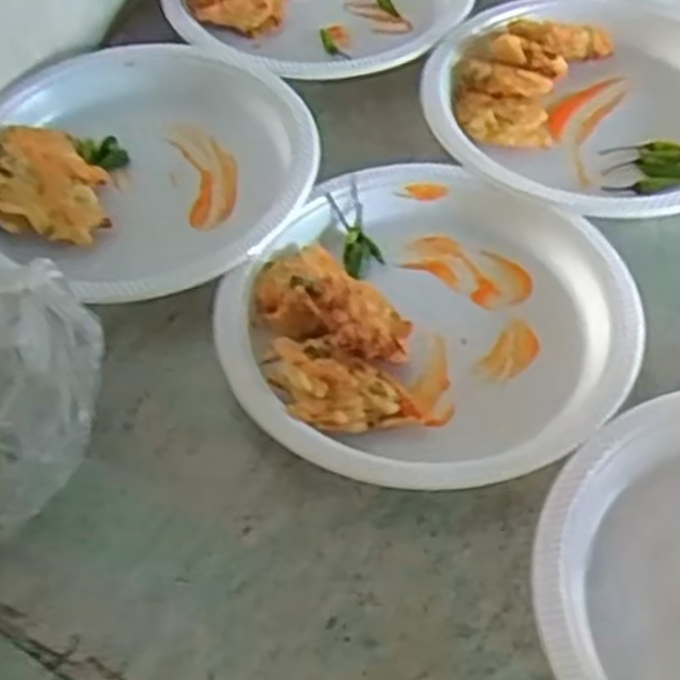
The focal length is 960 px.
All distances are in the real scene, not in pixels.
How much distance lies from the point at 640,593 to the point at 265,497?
171 mm

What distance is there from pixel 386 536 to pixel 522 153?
27.1 centimetres

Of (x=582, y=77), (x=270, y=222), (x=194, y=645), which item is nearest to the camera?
(x=194, y=645)

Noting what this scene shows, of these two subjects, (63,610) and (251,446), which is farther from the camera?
(251,446)

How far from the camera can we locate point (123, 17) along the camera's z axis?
2.349 feet

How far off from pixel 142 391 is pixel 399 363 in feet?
0.428

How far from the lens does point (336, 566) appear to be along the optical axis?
1.358 ft

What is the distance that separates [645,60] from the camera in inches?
25.41

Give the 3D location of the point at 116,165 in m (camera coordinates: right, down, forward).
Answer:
(-0.137, -0.107, 0.598)

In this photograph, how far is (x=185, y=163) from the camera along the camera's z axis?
0.601 metres

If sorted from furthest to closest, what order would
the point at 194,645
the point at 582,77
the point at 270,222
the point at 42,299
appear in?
the point at 582,77 → the point at 270,222 → the point at 42,299 → the point at 194,645

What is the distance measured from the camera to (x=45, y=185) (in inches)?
21.42

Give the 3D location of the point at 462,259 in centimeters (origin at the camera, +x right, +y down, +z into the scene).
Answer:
(6.9, -4.5, 53.7)

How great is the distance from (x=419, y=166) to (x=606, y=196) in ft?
0.354

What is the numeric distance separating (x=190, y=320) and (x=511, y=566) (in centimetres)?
21.8

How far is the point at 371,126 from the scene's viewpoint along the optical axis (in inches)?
24.82

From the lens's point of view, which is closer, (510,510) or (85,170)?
(510,510)

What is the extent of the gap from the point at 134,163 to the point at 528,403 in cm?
29.1

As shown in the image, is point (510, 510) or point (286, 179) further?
point (286, 179)

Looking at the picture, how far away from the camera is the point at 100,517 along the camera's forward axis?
0.436 m

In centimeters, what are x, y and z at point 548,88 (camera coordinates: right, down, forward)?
(13.4, -16.1, 61.4)

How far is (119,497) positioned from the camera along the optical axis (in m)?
0.444

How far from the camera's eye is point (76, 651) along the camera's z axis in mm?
397
